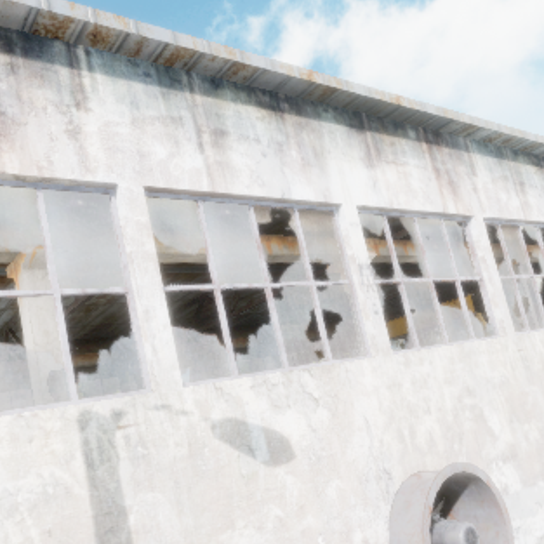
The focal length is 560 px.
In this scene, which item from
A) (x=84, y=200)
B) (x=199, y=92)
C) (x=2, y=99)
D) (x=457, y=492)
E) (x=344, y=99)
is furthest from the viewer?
(x=84, y=200)

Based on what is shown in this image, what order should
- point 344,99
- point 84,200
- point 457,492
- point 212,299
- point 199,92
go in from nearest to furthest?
point 199,92 < point 457,492 < point 344,99 < point 84,200 < point 212,299

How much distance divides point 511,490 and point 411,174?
6.24 metres

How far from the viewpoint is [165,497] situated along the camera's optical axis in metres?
5.96

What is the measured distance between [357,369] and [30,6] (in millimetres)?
6419

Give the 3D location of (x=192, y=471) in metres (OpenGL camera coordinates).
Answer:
(-0.96, -2.38, -6.28)

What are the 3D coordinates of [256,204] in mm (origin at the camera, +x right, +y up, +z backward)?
(-272, 976, -8651)

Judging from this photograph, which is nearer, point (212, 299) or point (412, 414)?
point (412, 414)

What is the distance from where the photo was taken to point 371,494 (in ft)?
26.1

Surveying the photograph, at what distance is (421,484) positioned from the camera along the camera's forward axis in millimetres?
8156

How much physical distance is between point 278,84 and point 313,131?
3.23 ft

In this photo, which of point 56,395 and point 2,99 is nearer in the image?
point 2,99

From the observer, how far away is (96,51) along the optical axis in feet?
24.6

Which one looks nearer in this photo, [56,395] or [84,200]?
[56,395]

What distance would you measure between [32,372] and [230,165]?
452 centimetres

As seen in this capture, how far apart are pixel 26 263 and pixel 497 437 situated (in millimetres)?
8929

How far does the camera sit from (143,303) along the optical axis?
6646 millimetres

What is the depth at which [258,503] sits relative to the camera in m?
6.70

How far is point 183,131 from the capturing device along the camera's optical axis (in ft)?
26.2

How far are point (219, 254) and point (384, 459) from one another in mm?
5270

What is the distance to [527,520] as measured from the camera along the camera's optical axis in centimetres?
1020

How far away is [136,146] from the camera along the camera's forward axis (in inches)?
290

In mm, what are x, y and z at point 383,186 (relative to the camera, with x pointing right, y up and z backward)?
(1976, 1475, -10640)
